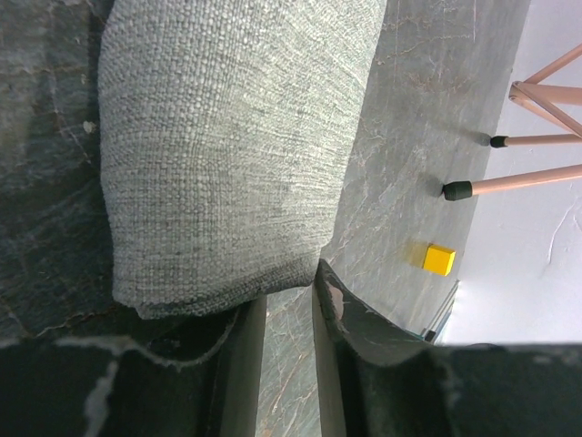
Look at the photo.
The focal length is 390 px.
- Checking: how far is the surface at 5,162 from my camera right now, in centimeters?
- The depth is 7.2 cm.
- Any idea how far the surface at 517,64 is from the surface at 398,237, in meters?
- Somewhere around 0.524 m.
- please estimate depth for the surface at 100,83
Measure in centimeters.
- Roughly 8.0 cm.
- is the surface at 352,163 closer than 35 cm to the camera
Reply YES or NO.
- YES
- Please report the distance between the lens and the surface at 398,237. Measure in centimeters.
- Roughly 31.2 cm from the viewpoint.
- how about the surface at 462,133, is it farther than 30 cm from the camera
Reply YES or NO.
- YES
